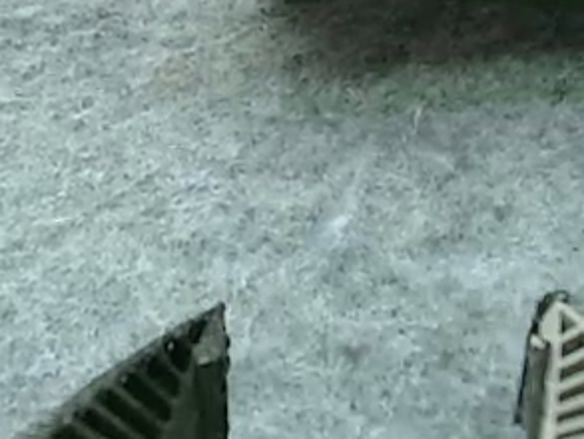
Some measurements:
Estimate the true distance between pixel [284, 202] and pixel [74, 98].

Around 4.8 cm.

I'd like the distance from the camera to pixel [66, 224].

Around 17.0 cm.

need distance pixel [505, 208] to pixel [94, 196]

Around 7.7 cm.

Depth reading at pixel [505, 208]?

Around 16.2 cm.

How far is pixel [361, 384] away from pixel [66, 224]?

Around 6.3 cm.

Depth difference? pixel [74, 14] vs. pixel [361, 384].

Around 3.1 cm.

